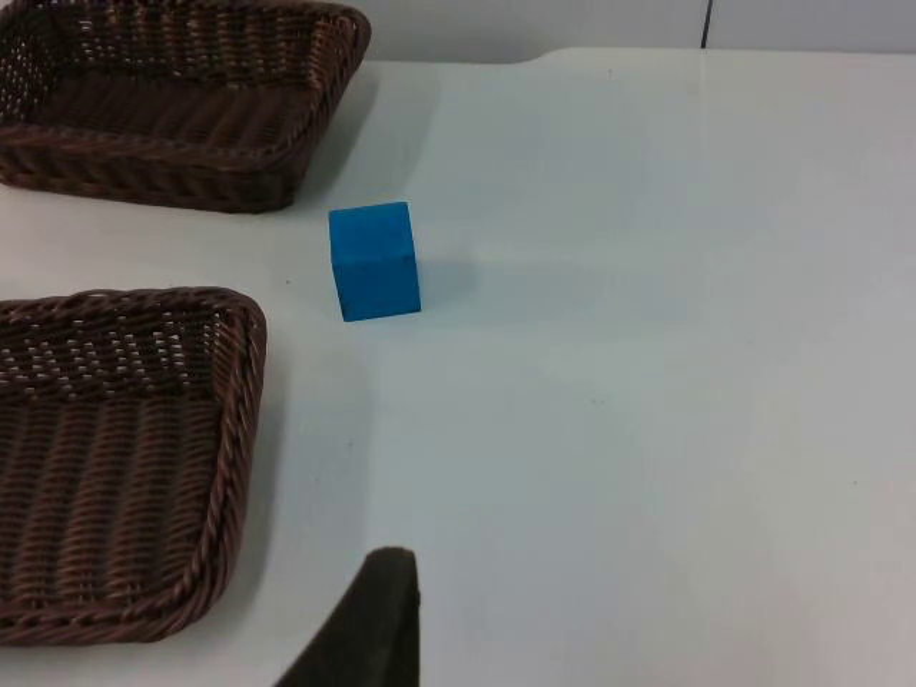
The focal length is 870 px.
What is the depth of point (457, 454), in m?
0.468
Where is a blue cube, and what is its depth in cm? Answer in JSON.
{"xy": [374, 258], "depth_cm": 50.1}
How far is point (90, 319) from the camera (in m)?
0.466
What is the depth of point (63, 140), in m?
0.561
